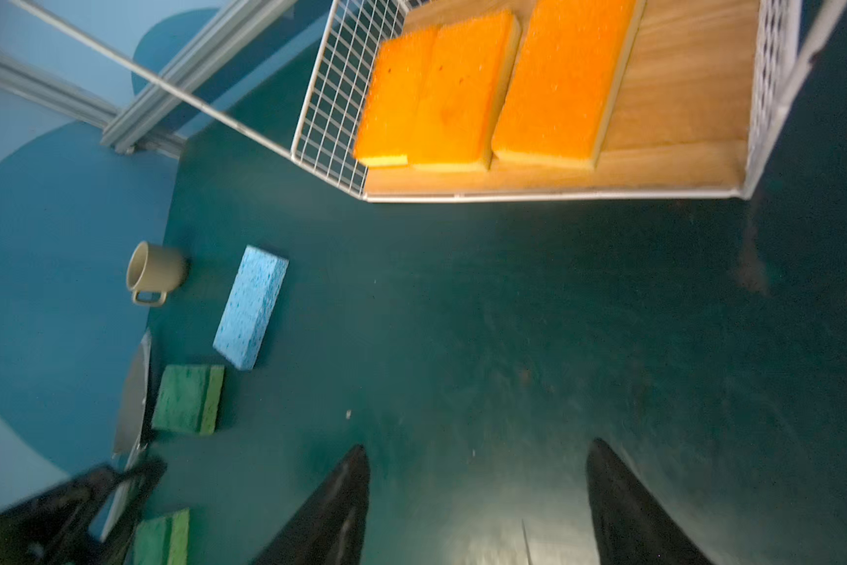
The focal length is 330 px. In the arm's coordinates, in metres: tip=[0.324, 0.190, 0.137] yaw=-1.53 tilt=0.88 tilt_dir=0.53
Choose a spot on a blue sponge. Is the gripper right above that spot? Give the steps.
Blue sponge: pixel (259, 277)
Spot straight below the gripper: (573, 421)
Gap right in the picture: about -0.341 m
Gap up in the picture: about 0.128 m
Picture right, in the arm's axes = (cos(yaw), sin(yaw)) = (cos(-1.53), sin(-1.53)) = (0.041, -0.999)
Picture up, in the arm's axes = (-sin(yaw), cos(yaw)) = (0.999, 0.041)
Move = gap right * picture right + gap up * picture up = -0.341 * (0.041, -0.999) + 0.128 * (0.999, 0.041) = (0.114, 0.346) m
New position = tip + move = (0.324, 0.190) + (0.114, 0.346) = (0.438, 0.536) m
Distance to move = sqrt(0.114^2 + 0.346^2) = 0.364 m
Lined up (within 0.02 m)? 0.364 >= 0.02, so no
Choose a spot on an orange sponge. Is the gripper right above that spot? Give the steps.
Orange sponge: pixel (581, 33)
Spot straight below the gripper: (573, 421)
Gap right in the picture: about 0.031 m
Gap up in the picture: about 0.228 m
Picture right, in the arm's axes = (cos(yaw), sin(yaw)) = (cos(-1.53), sin(-1.53)) = (0.041, -0.999)
Picture up, in the arm's axes = (-sin(yaw), cos(yaw)) = (0.999, 0.041)
Move = gap right * picture right + gap up * picture up = 0.031 * (0.041, -0.999) + 0.228 * (0.999, 0.041) = (0.229, -0.022) m
New position = tip + move = (0.324, 0.190) + (0.229, -0.022) = (0.553, 0.168) m
Distance to move = sqrt(0.229^2 + (-0.022)^2) = 0.230 m
Lined up (within 0.02 m)? 0.230 >= 0.02, so no
